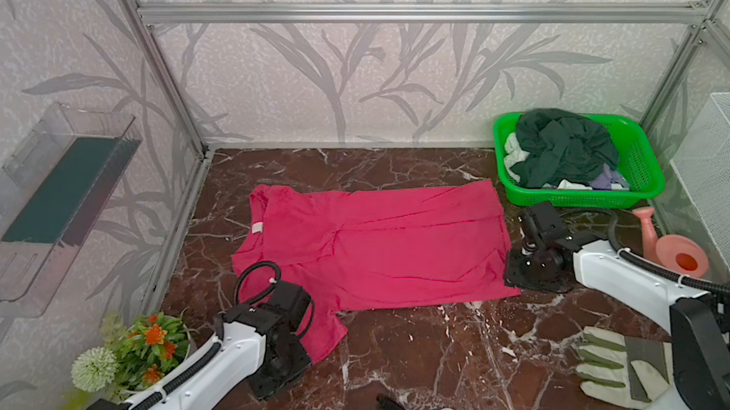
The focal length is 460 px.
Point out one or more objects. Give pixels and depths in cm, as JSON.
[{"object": "dark green t-shirt", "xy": [561, 145], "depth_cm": 106.5}, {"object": "white garment in basket", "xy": [515, 154], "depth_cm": 118.6}]
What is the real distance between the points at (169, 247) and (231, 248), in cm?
17.5
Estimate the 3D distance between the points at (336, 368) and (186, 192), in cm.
65.3
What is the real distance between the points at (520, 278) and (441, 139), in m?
0.540
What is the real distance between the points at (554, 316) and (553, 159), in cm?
35.7
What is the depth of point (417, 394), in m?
0.835
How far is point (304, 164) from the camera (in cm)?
121.3
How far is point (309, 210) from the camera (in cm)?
108.6
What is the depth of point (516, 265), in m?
0.850
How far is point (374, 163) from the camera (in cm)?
121.0
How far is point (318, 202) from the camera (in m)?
1.100
